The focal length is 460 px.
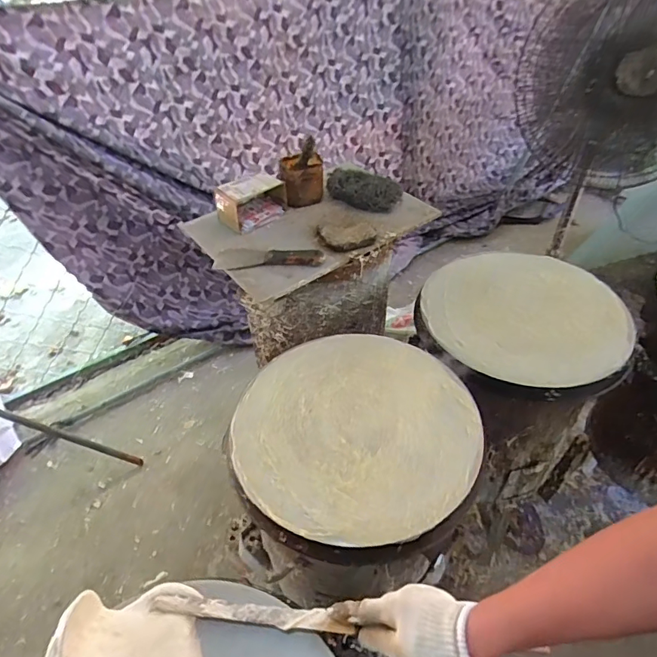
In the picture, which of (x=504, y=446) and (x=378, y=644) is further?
(x=504, y=446)

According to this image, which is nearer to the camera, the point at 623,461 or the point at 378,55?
the point at 623,461

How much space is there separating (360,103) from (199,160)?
816 millimetres

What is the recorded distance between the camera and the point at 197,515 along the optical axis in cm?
148.8

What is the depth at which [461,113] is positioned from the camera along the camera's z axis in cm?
255.9

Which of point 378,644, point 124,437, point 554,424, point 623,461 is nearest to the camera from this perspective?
point 378,644

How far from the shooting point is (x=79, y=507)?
1510mm

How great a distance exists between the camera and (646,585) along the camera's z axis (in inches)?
14.63

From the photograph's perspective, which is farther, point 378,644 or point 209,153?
point 209,153

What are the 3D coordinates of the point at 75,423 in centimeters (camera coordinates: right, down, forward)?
(-95.5, 36.0, 172.2)

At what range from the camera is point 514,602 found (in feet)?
1.417

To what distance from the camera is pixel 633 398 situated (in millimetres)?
1026

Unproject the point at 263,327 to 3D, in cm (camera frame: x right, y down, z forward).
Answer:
(-15.5, -0.4, 109.3)

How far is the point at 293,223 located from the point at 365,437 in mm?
539

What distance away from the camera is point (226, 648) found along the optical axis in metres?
0.505

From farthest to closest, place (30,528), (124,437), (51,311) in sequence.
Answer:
(51,311)
(124,437)
(30,528)

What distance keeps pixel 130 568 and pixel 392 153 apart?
2.115 m

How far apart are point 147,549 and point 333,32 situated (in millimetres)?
2065

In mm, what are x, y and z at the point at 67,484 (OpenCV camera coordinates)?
(-901, 539, 1573)

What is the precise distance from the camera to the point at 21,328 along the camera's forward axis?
8.034 feet

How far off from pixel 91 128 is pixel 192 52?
0.465 m

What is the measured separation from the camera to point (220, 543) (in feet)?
4.707

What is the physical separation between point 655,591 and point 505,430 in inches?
21.95
